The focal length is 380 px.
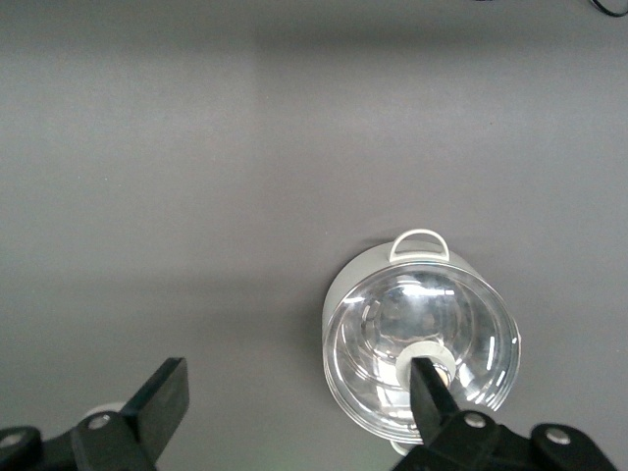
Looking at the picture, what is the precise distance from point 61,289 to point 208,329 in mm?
249

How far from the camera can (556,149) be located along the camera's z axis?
0.54 m

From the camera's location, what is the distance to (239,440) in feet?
2.14

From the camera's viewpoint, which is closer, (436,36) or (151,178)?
(436,36)

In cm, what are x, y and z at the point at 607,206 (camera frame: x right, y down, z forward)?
(42.8, -4.5, 55.4)

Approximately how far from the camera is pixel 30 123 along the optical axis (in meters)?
0.57

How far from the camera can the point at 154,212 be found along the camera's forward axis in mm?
584

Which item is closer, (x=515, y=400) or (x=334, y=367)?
(x=334, y=367)

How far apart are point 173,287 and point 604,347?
0.69 meters

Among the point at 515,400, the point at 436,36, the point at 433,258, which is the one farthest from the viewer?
the point at 515,400

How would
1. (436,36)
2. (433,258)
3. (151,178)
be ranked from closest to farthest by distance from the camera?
(433,258) → (436,36) → (151,178)

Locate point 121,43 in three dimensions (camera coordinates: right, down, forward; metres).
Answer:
(-0.281, -0.278, 0.540)

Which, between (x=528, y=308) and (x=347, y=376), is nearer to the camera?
(x=347, y=376)

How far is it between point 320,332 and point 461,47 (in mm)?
467

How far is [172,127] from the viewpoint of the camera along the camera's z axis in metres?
0.56

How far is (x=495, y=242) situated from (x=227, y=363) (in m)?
0.47

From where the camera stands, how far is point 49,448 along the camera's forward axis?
0.333 feet

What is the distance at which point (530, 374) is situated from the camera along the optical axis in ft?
1.99

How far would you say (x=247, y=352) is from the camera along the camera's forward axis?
621 mm

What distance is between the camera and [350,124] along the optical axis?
21.56 inches

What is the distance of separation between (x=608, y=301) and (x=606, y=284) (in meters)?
0.03

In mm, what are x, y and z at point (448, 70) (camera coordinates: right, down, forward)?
(185, -234, 529)

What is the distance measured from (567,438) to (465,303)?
46.4 cm
